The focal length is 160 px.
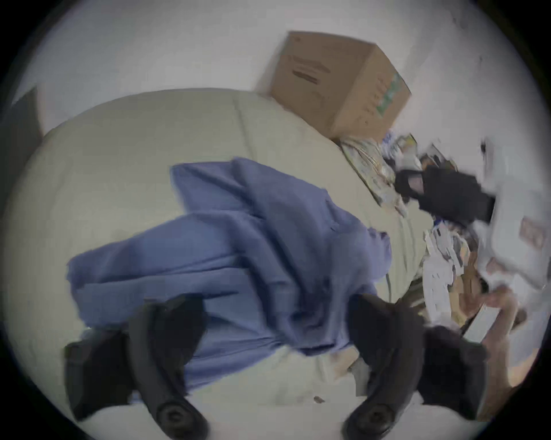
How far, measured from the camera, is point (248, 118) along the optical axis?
48.2 cm

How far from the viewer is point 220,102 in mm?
524

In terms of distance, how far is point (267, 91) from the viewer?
0.859 metres

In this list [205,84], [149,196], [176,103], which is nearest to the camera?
[149,196]

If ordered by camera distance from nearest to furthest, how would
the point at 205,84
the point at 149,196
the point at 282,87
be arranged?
1. the point at 149,196
2. the point at 205,84
3. the point at 282,87

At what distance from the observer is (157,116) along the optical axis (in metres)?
0.349

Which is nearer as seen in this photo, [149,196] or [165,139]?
[149,196]

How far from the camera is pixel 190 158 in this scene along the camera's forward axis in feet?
0.923

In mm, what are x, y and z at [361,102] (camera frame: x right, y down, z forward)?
(372, -514, 523)

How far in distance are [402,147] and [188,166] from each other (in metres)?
2.707

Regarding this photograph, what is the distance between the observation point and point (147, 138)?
0.909 feet

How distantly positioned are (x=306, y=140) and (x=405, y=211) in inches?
17.24

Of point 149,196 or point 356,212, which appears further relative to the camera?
point 356,212

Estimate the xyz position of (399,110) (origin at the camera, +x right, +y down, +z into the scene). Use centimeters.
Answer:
(72.9, -65.5, 63.3)

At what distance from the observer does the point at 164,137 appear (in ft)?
0.972

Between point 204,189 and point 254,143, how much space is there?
22.4cm

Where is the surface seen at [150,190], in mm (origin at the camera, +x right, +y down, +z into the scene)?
(-204, -49, 212)

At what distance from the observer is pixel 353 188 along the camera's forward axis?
0.430m

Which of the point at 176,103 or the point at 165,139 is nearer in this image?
the point at 165,139

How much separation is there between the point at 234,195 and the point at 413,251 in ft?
1.712

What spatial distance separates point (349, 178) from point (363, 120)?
44.3cm

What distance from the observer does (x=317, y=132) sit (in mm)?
631

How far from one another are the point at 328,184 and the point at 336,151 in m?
0.262
